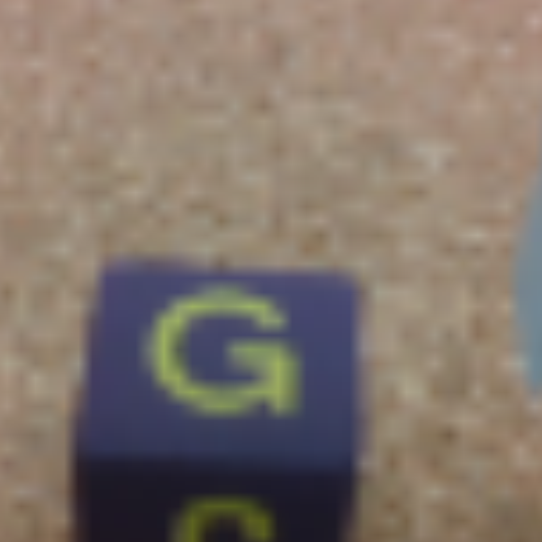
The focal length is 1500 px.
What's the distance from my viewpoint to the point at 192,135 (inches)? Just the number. 11
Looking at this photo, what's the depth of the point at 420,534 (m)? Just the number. 0.21
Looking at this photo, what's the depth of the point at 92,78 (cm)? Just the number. 28
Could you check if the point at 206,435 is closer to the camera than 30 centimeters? yes
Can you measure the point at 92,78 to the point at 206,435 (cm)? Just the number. 12
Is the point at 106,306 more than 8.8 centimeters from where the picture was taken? yes
